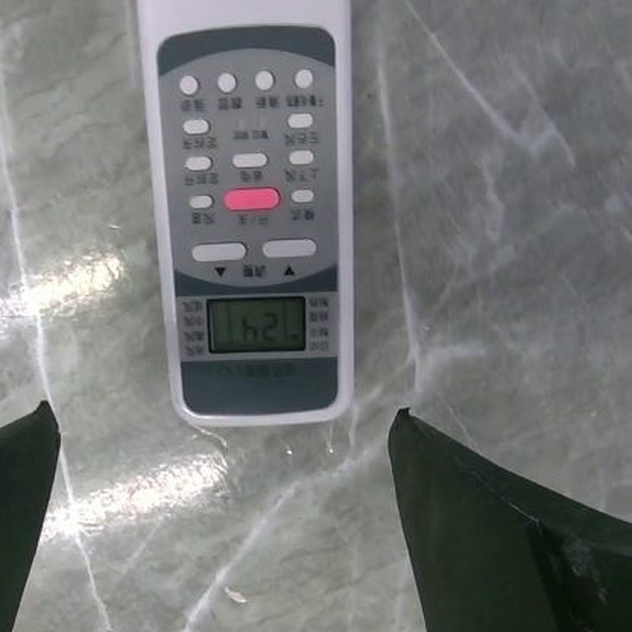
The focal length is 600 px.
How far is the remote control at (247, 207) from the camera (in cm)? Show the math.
Physical size ≈ 5.3 cm
Opposite edges: (155, 209), (351, 206)
Size in pixels = √((351 − 155)² + (209 − 206)²) = 196 px
Depth = focal length × physical size / size in pixels = 600 × 5.3 / 196 = 16.2 cm
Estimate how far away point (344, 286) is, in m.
0.166
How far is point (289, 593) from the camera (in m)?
0.211
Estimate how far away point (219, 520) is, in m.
0.204
